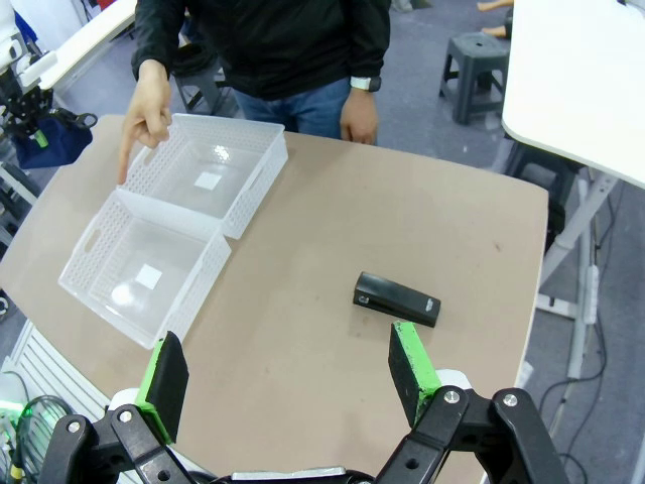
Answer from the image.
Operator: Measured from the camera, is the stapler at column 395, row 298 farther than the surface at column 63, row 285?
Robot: No.
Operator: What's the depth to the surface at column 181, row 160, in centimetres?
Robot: 73.1 centimetres.
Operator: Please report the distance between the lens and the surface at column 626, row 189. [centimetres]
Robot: 143.3 centimetres.
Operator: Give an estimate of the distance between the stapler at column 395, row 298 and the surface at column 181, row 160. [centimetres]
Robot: 54.3 centimetres.
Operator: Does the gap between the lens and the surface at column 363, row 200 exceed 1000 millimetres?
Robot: No.
